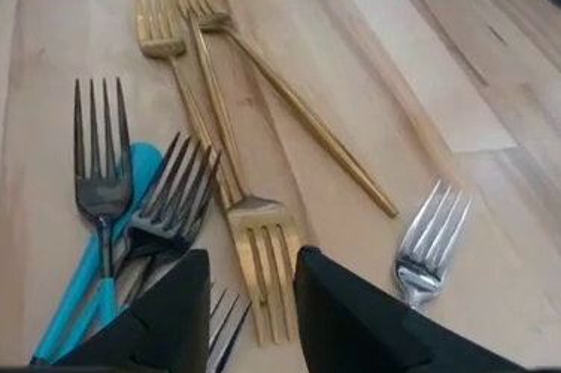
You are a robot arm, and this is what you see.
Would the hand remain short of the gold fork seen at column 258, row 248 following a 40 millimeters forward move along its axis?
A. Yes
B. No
A.
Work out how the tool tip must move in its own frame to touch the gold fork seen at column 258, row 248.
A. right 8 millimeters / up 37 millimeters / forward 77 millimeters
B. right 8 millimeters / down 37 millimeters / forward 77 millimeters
B.
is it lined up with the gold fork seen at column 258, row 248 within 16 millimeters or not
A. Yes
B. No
B.
